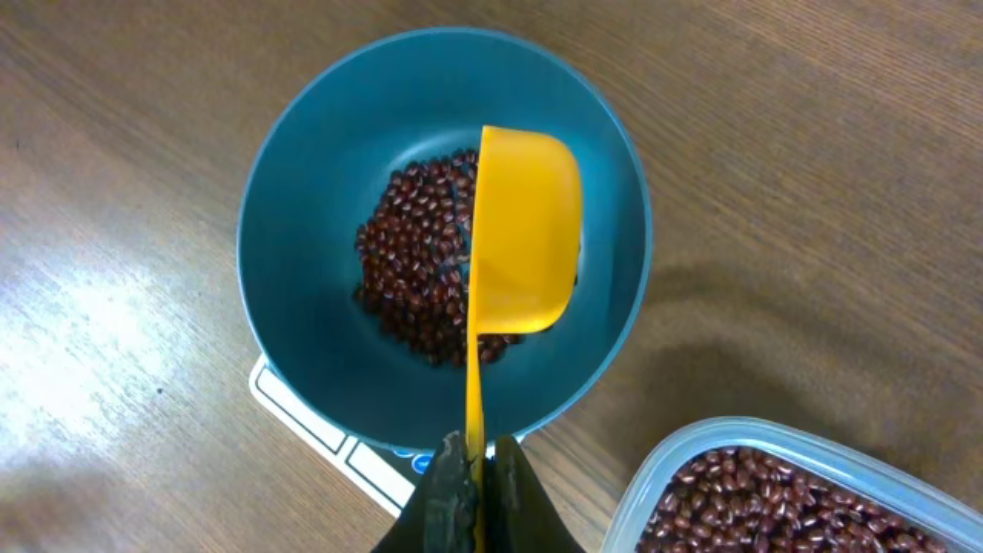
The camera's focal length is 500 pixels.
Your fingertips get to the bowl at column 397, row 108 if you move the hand 0.045 m left, 0.045 m up and 0.179 m forward.
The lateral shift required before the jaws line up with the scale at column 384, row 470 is 0.058 m left.
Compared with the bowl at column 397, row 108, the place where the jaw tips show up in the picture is lower.
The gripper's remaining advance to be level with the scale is 0.135 m.
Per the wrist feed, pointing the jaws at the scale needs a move down.
